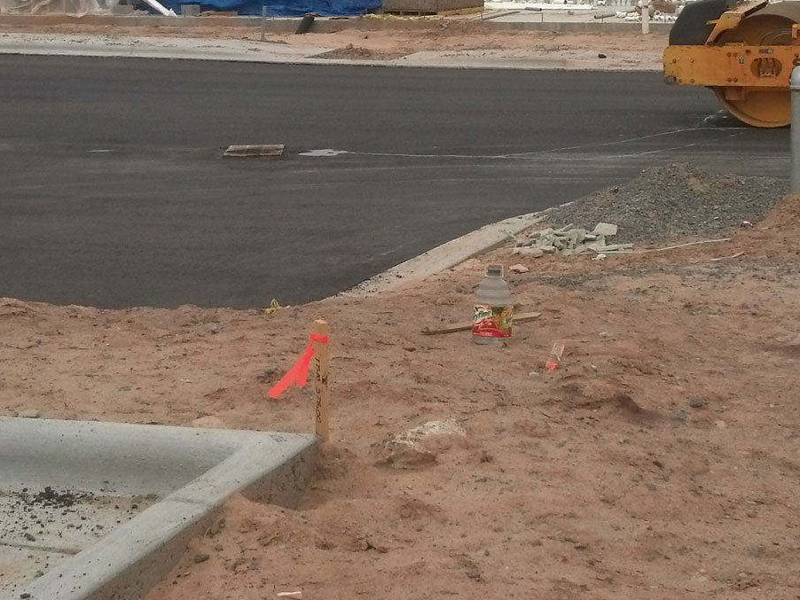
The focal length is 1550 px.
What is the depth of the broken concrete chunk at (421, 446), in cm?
553.5
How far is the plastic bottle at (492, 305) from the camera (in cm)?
729.7
